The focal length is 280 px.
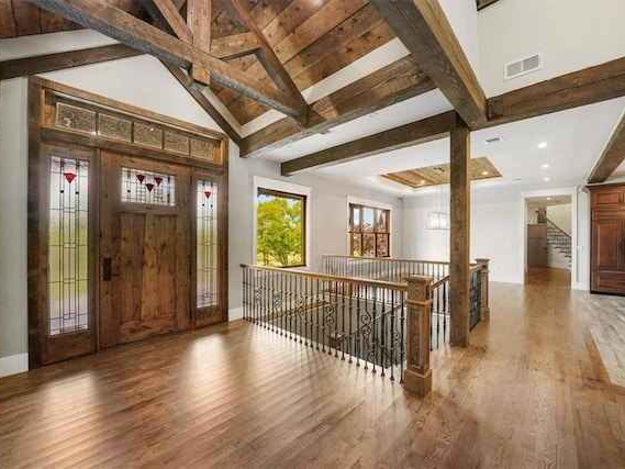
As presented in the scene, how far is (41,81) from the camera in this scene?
9.99 feet

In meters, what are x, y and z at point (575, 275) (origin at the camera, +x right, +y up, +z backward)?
(6.71, -1.04, -7.07)

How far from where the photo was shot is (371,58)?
2958 mm

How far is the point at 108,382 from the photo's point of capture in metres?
2.74

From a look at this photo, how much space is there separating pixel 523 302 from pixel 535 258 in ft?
29.6

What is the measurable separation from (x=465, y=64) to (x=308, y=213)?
4329 mm

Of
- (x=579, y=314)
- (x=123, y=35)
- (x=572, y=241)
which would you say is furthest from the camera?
(x=572, y=241)

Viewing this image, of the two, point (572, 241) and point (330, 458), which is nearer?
point (330, 458)

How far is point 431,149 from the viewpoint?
490 centimetres

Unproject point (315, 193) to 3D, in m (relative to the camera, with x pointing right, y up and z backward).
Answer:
(0.09, 0.96, -6.67)

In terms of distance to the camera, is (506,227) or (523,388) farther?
(506,227)

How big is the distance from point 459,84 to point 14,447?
421 centimetres

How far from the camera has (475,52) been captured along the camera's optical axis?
2.93 m

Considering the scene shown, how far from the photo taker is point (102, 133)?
3464 mm

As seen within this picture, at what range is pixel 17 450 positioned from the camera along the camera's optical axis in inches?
73.6

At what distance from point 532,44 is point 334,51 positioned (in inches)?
78.7

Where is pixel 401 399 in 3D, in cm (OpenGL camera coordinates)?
(76, -140, -239)

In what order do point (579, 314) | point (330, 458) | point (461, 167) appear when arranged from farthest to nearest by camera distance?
point (579, 314)
point (461, 167)
point (330, 458)

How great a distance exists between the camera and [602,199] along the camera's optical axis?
641 centimetres

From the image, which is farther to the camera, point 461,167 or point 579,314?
point 579,314

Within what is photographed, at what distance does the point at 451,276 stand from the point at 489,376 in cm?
118

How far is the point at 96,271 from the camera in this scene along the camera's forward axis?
3428 millimetres

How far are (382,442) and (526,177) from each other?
292 inches
